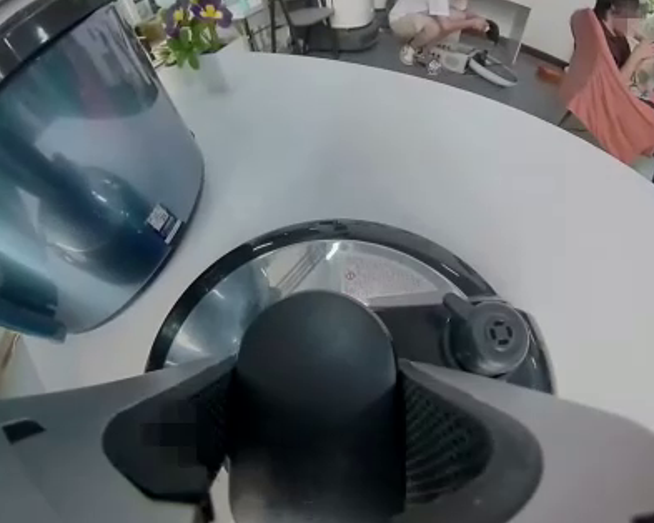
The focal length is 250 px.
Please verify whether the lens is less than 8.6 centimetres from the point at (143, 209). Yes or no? no
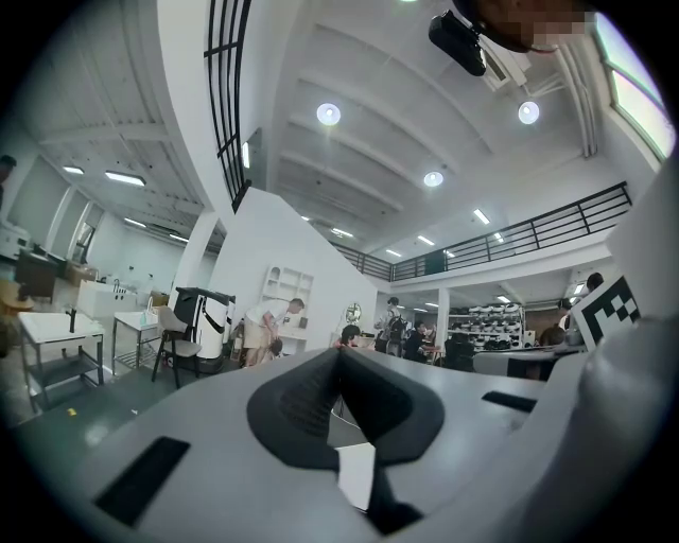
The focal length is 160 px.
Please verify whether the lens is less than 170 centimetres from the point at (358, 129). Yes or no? no
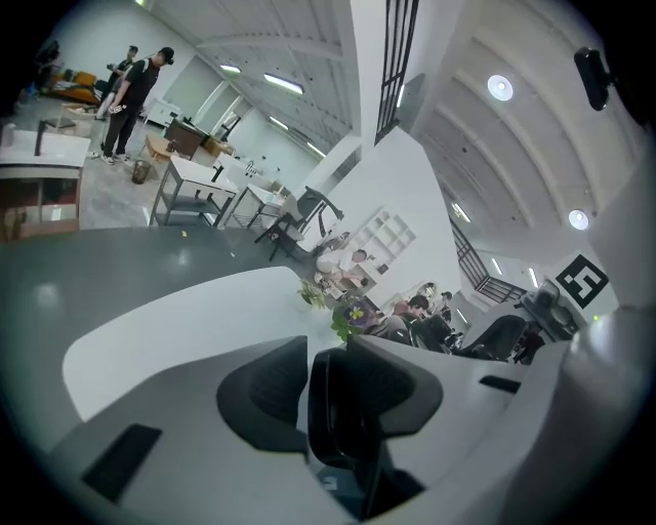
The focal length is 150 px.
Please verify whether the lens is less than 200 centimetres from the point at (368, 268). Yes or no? no
